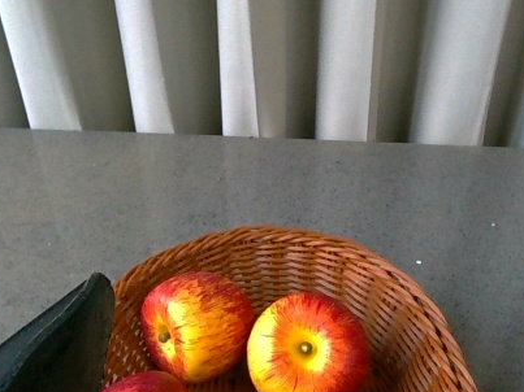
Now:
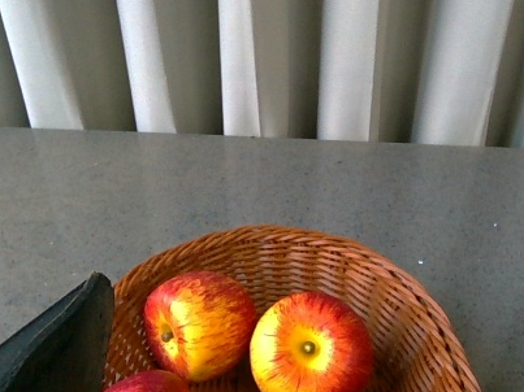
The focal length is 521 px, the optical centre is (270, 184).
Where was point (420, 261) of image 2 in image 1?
[418, 261]
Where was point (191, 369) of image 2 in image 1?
[188, 369]
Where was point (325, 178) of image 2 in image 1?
[323, 178]
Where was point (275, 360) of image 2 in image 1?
[272, 360]
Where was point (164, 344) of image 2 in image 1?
[161, 345]
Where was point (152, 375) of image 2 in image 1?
[149, 376]
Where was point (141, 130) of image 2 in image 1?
[139, 131]
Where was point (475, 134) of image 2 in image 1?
[473, 134]
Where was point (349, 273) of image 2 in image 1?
[346, 273]
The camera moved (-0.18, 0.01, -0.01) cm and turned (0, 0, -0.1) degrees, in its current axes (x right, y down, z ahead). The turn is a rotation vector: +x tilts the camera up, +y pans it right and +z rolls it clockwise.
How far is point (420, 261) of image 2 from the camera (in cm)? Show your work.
In image 1: (418, 261)
Lens distortion: small
Without the rotation = (418, 261) rotated by (0, 0, 0.1) degrees = (418, 261)
Disparity in x = 418 - 420 = -2 px, too small to triangulate
Estimated depth ≈ 48.3 cm
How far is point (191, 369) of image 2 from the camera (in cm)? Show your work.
In image 1: (188, 369)
Lens distortion: small
Without the rotation = (188, 369) rotated by (0, 0, 0.1) degrees = (188, 369)
Disparity in x = 188 - 191 = -3 px, too small to triangulate
Estimated depth ≈ 30.8 cm
